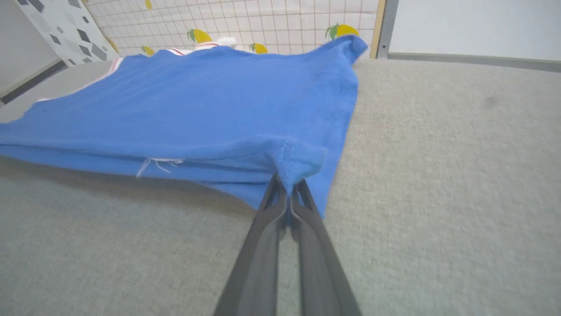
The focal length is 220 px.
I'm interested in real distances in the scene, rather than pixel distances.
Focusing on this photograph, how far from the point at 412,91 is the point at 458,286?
0.610 feet

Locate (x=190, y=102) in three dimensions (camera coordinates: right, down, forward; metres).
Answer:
(-0.102, -0.063, 0.246)

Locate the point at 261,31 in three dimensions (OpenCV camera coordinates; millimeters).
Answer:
(-65, -439, 743)

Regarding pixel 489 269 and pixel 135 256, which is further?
pixel 135 256

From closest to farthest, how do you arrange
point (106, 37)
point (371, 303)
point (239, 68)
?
1. point (371, 303)
2. point (239, 68)
3. point (106, 37)

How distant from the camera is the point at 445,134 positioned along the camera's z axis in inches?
7.32

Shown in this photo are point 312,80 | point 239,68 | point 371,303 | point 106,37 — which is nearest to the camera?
point 371,303

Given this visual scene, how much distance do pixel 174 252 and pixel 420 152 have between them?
0.203 meters

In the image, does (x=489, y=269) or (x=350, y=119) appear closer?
(x=489, y=269)

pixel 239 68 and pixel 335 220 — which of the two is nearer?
pixel 335 220

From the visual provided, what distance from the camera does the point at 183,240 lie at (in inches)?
6.02

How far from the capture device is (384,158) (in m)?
0.175

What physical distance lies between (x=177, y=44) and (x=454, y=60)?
3.543 feet

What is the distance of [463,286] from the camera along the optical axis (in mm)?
116

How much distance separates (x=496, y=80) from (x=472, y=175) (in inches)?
6.25

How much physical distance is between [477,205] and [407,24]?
0.835 m

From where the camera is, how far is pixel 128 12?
84.1 centimetres

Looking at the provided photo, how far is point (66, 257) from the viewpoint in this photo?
0.507 feet

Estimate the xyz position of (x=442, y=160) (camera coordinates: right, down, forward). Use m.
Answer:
(0.129, 0.002, 0.169)

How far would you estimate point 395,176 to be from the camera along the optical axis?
164mm

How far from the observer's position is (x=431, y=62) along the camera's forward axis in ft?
0.867

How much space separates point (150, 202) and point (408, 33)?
0.943m

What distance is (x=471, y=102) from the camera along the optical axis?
210 millimetres
